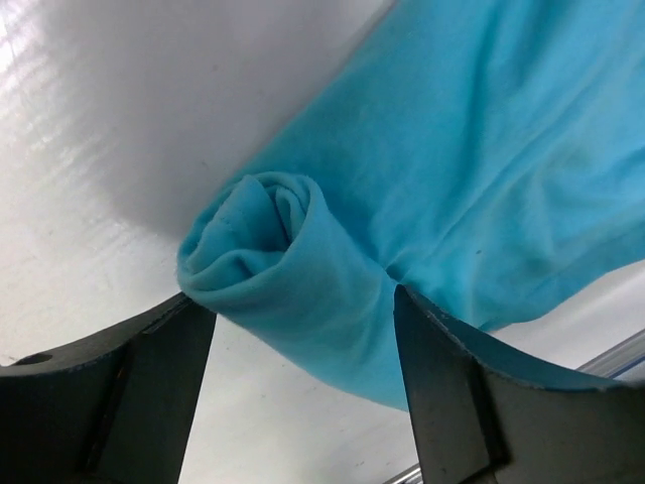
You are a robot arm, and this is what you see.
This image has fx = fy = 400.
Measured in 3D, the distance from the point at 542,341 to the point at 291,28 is 31.4cm.
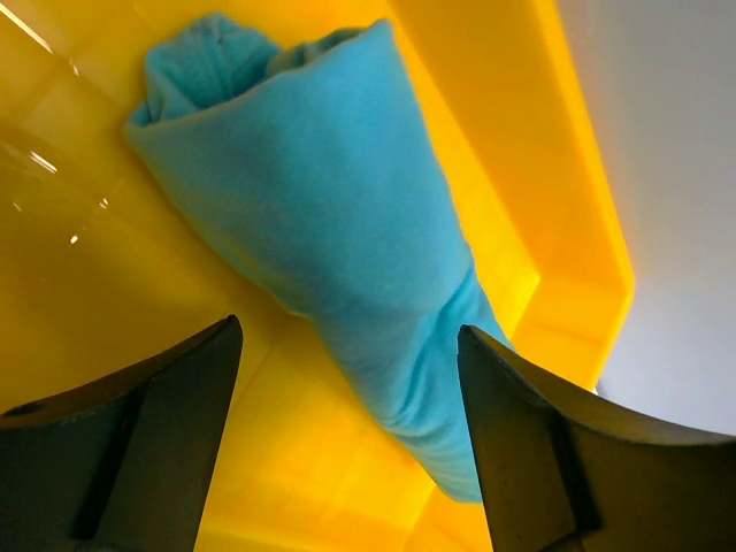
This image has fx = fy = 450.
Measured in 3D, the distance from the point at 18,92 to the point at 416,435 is 17.9cm.
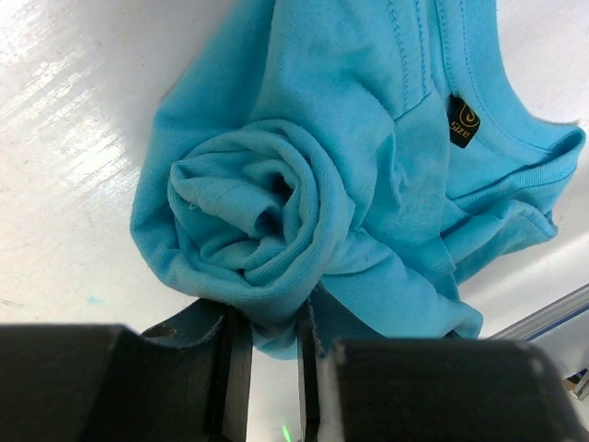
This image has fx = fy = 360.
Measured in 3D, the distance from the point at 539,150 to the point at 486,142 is 3.8cm.
